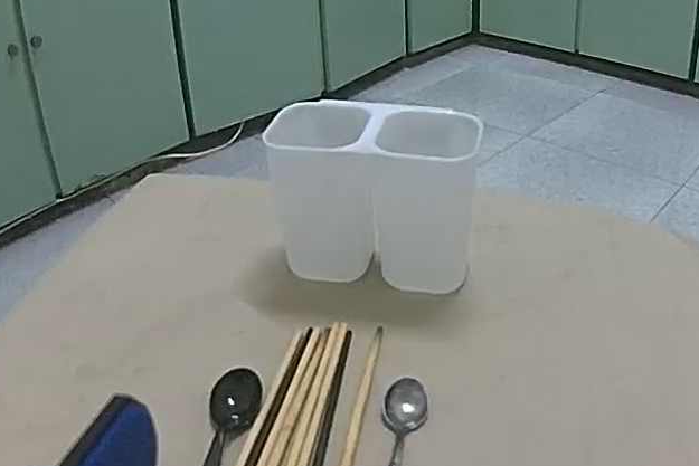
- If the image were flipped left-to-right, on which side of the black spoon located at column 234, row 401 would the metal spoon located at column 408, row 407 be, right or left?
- left
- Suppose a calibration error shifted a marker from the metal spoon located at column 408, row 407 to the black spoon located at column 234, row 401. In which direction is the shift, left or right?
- left
